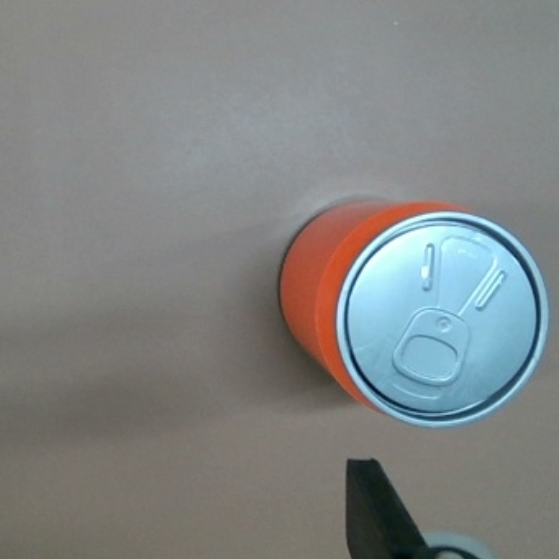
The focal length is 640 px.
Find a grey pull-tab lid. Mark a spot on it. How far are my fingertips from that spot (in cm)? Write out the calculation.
Where the fingertips would meet: pixel (160, 471), depth ≈ 16.4 cm
Grey pull-tab lid: pixel (445, 299), depth ≈ 47.3 cm
Ahead = object depth − fingertip depth = 47.3 − 16.4 = 30.9 cm
Right of the fingertips ≈ 19.2 cm
Down from the fingertips ≈ -1.6 cm
Distance = √(ahead² + right² + down²) = √(30.9² + 19.2² + (-1.6)²) = 36.4 cm
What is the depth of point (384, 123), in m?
0.665
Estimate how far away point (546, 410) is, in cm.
68.9
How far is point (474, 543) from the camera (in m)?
0.695
